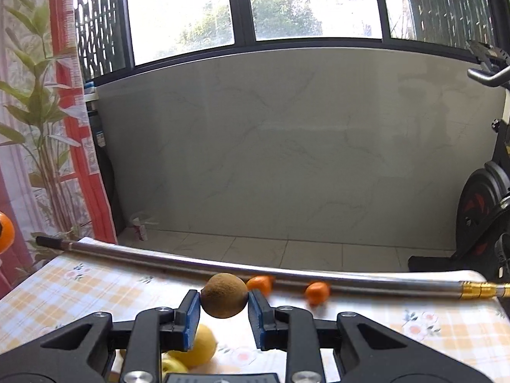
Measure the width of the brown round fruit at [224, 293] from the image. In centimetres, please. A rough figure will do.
2 cm
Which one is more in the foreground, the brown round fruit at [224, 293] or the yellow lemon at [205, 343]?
the brown round fruit
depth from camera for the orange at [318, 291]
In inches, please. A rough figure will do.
15 in
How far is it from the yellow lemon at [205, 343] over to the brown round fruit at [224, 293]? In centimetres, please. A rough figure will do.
20 cm
